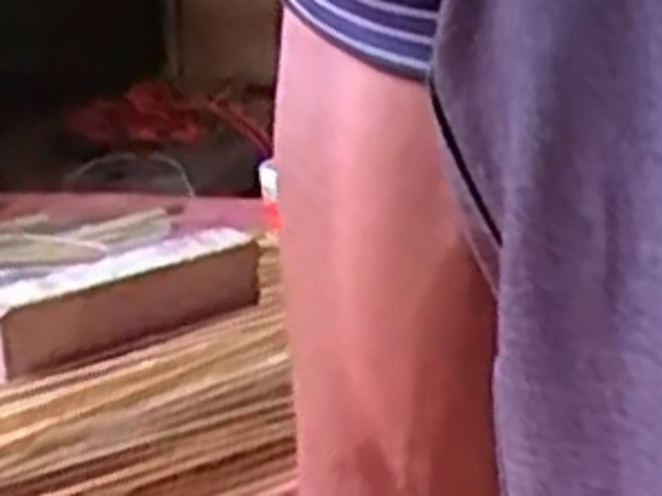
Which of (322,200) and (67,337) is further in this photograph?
(67,337)

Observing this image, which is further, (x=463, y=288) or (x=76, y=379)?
(x=76, y=379)

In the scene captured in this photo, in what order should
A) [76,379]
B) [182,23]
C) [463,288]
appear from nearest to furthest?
1. [463,288]
2. [76,379]
3. [182,23]

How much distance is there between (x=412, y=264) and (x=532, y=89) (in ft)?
0.279

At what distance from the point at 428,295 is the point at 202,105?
5.739ft

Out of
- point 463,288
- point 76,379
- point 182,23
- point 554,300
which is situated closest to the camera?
point 554,300

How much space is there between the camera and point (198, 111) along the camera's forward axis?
77.73 inches

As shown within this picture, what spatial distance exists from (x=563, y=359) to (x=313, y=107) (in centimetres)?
11.2

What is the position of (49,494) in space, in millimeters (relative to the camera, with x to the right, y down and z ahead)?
(-173, 152, 843)

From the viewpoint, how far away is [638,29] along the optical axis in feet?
0.567

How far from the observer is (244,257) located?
1.072 meters

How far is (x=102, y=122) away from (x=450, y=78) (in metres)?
1.716

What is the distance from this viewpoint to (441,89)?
222mm

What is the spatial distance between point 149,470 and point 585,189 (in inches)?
28.49

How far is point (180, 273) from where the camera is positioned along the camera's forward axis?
40.47 inches

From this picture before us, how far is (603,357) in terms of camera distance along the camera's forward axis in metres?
0.199

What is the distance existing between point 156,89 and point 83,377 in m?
1.101

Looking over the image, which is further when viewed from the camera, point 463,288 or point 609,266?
point 463,288

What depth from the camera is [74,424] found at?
2.903ft

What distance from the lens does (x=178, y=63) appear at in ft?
6.806

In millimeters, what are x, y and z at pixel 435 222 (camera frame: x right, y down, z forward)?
(20, -5, 265)

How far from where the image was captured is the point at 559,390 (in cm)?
21.0

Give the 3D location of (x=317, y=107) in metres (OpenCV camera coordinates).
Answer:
(-0.003, -0.030, 0.297)
